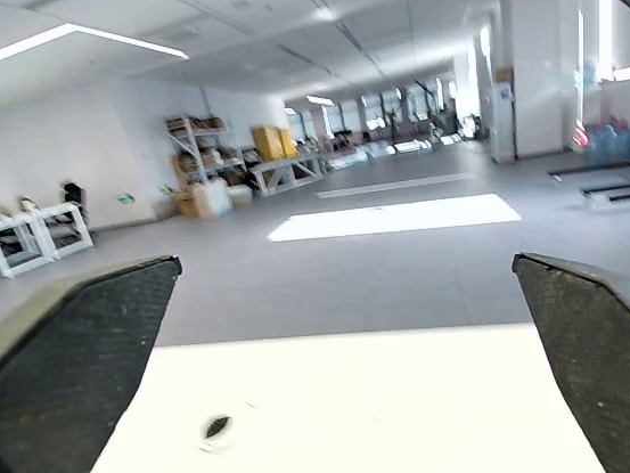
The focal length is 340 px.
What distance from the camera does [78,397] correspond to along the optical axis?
6.3cm

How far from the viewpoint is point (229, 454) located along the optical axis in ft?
0.999

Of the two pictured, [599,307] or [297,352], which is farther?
[297,352]

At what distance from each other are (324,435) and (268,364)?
13.5 centimetres

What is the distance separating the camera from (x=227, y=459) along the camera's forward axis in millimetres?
300

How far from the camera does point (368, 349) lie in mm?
395

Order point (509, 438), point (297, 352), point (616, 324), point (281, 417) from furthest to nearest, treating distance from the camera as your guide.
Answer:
1. point (297, 352)
2. point (281, 417)
3. point (509, 438)
4. point (616, 324)

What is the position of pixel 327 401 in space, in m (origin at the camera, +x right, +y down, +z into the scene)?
(0.013, 0.161, 0.333)

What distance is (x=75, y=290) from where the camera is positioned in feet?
0.216

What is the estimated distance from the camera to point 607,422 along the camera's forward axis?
0.192 feet

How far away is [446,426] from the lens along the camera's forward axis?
0.274 m

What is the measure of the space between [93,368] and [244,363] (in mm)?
384

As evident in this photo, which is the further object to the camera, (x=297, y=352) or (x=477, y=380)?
(x=297, y=352)

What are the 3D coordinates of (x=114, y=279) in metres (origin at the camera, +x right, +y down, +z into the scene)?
(-0.042, 0.009, 0.076)

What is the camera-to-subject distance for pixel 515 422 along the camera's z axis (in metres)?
0.260

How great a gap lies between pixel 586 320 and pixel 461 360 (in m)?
0.311

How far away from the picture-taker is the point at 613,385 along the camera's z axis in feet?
0.188

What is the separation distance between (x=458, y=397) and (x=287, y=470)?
6.19 inches

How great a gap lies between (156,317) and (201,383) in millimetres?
365

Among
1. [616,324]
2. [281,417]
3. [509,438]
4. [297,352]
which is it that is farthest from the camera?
[297,352]

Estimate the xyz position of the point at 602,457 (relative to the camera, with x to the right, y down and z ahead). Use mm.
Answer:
(54, 42, 60)

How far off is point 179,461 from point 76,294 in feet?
1.046

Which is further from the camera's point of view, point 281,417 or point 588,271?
point 281,417
